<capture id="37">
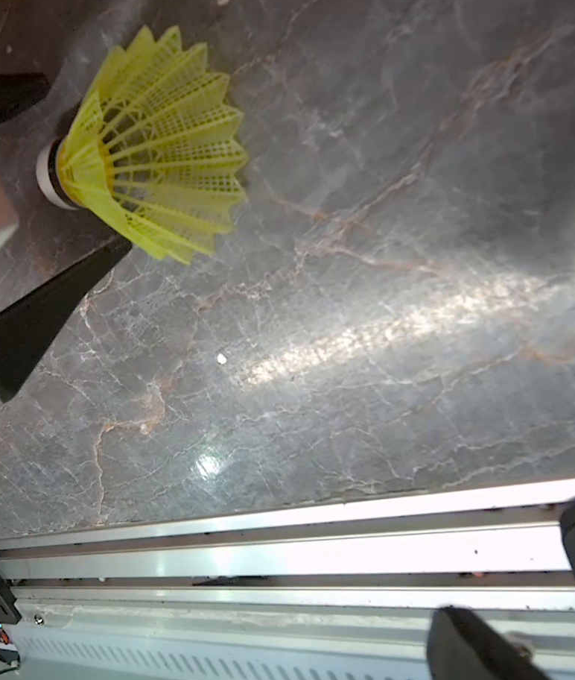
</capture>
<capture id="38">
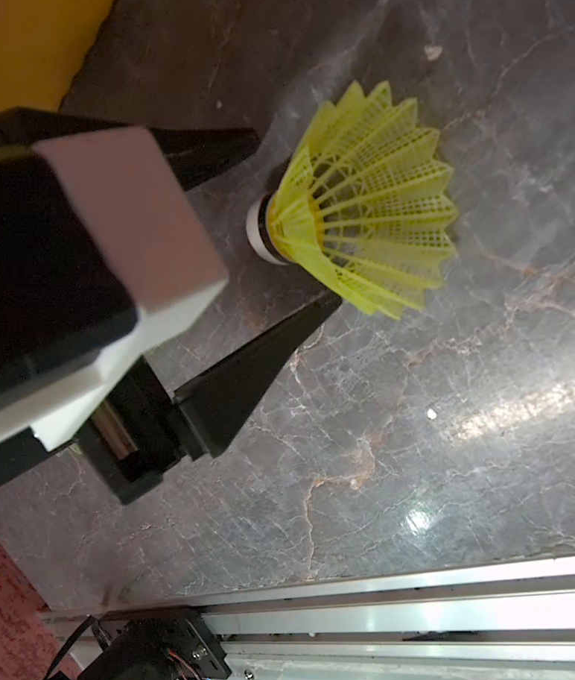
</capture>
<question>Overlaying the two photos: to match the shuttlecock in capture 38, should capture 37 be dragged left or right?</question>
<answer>right</answer>
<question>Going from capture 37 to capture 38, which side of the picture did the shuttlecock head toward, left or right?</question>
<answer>right</answer>
